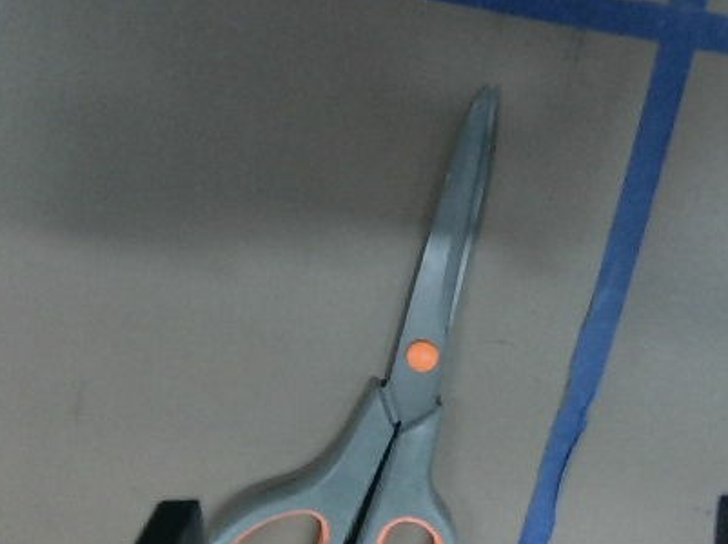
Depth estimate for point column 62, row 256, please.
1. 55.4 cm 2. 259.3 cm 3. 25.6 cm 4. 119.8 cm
3. 25.6 cm

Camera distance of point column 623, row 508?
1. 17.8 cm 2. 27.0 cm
2. 27.0 cm

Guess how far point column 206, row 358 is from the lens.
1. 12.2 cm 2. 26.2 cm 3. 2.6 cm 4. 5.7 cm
2. 26.2 cm

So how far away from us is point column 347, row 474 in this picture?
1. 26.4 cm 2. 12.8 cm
1. 26.4 cm

